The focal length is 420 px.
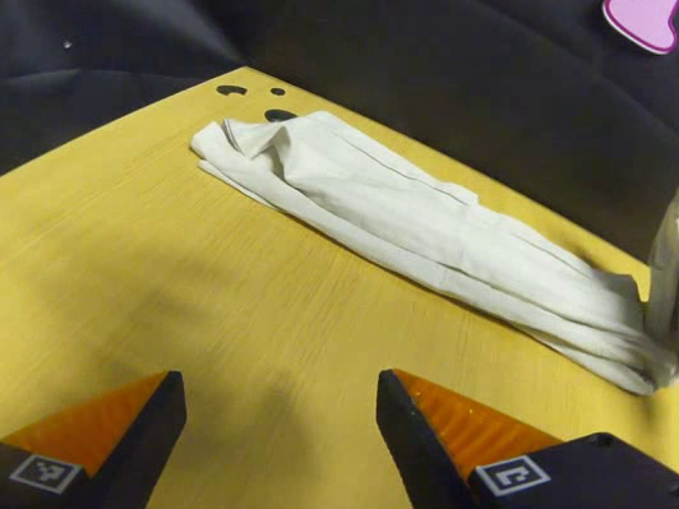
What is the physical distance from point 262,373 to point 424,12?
493 mm

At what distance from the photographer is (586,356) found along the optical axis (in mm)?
389

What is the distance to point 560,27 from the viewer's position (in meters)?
0.374

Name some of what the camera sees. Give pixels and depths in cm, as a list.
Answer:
- white trousers [414, 221]: 43.5 cm
- yellow wood-grain table [107, 265]: 27.5 cm

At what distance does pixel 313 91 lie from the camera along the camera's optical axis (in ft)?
2.009

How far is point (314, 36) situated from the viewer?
51.7 cm

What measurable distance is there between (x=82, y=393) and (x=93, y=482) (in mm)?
167

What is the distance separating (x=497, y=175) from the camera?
0.615 meters

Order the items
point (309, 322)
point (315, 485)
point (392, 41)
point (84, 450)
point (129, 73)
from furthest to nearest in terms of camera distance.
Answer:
point (129, 73) > point (392, 41) > point (309, 322) > point (315, 485) > point (84, 450)

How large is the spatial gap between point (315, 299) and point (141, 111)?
0.338 metres

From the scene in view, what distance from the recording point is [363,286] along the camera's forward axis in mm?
363

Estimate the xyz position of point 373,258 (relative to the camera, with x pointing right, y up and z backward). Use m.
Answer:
(0.032, -0.005, -0.384)

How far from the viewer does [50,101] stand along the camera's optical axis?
53.1 cm

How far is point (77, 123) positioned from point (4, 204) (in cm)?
43.5

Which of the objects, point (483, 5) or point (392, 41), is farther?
point (392, 41)

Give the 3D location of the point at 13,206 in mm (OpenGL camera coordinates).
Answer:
(-274, 36, -264)

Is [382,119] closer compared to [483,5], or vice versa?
[483,5]

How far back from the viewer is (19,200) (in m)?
0.270
